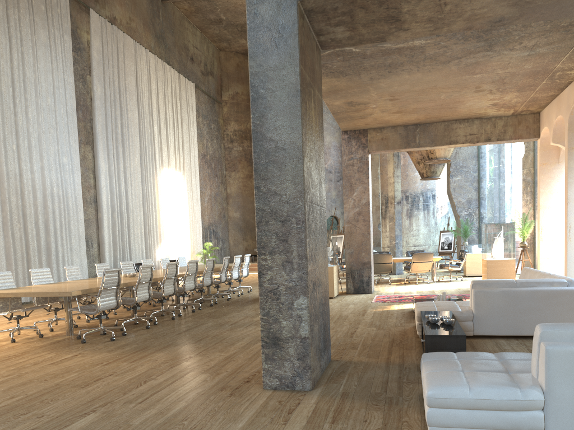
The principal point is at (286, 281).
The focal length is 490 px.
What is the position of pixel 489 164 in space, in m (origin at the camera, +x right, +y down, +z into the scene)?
(22.34, -12.88, 54.31)

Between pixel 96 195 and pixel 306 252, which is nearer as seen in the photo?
pixel 306 252

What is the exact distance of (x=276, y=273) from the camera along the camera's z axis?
4260 mm

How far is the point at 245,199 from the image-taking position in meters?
27.1

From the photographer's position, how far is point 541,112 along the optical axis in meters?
10.5

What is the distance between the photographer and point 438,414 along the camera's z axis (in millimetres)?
3090

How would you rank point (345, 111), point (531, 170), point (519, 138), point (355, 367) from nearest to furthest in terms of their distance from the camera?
point (355, 367) < point (345, 111) < point (519, 138) < point (531, 170)

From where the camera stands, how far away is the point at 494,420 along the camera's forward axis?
301cm

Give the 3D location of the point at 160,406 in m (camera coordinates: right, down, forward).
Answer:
(-1.03, 1.02, 4.01)

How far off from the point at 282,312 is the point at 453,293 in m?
7.90

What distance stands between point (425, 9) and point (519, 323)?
373 centimetres

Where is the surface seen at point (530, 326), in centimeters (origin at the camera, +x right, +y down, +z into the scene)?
(295, 55, 598)

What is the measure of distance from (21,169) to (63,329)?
240 inches

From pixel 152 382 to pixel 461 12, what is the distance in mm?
4406

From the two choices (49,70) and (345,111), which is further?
(49,70)

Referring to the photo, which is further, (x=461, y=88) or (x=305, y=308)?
(x=461, y=88)

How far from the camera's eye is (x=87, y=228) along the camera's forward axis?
49.1ft

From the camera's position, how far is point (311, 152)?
4461mm

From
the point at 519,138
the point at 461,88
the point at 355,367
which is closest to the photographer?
the point at 355,367

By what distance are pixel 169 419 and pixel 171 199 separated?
17257 mm

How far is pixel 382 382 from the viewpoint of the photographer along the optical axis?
443 cm

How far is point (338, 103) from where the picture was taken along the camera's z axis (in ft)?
30.2

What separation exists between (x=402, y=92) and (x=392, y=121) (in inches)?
84.4
